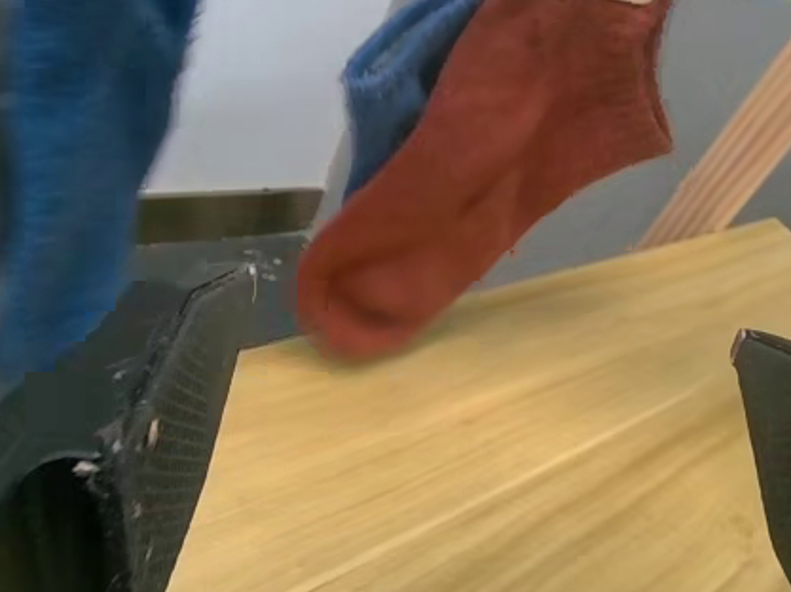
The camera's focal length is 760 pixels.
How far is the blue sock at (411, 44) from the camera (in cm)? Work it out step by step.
Actual size ≈ 2.7 cm
Edges: (383, 26), (443, 65)
Size in the image = √((443 − 383)² + (65 − 26)²) = 72 px
Depth = focal length × actual size / size in the image = 760 × 2.7 / 72 = 28.5 cm
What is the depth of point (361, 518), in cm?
28.2
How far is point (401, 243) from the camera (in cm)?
31.4
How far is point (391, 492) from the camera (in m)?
0.29
